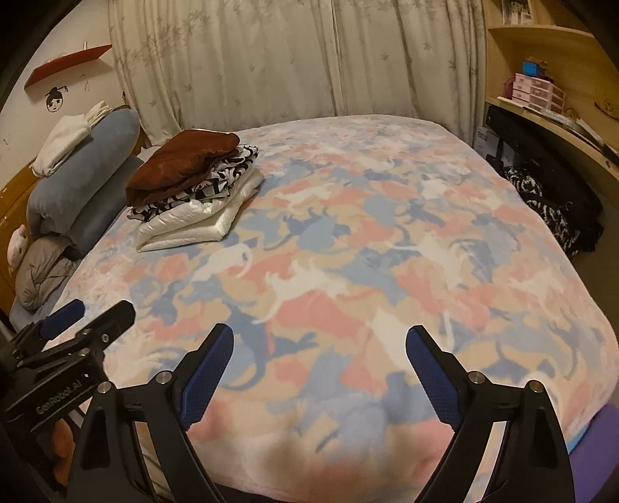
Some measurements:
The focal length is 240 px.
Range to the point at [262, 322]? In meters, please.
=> Roughly 0.364 m.
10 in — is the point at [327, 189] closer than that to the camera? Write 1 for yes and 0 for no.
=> 0
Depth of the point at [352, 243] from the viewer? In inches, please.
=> I'd estimate 19.0 in.
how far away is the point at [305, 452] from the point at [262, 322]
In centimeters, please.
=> It's about 20.8 cm.
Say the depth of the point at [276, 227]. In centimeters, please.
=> Estimated at 54.5 cm.
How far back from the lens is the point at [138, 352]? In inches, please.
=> Looks like 13.2 in.
